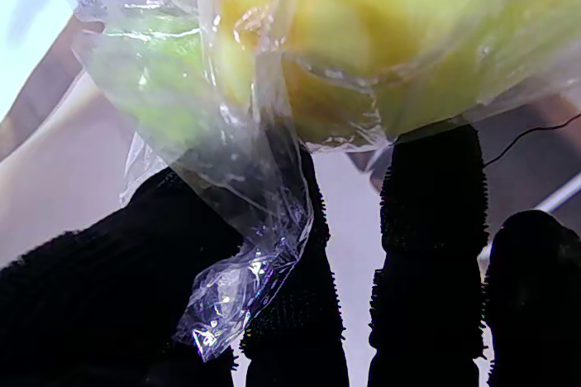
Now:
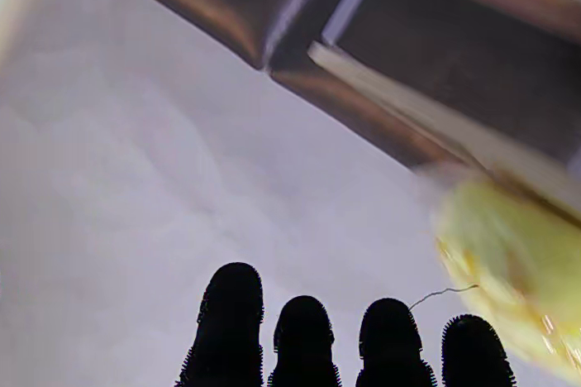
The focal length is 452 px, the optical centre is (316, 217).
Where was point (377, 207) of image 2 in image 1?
hidden
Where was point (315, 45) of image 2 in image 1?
hidden
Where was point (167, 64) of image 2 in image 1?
hidden
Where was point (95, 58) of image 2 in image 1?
hidden
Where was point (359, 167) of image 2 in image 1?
hidden
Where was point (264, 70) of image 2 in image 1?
[365, 171]
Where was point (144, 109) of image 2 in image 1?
hidden
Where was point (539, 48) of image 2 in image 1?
out of view
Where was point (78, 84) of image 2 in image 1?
hidden
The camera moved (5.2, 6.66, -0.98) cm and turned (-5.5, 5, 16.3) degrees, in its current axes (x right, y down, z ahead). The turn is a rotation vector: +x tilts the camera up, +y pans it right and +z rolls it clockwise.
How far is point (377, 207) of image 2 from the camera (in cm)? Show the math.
Same point in image 1: hidden, so can't triangulate
Estimated depth ≈ 48.4 cm
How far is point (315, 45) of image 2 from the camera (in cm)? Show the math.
Same point in image 1: hidden, so can't triangulate
Estimated depth ≈ 53.8 cm
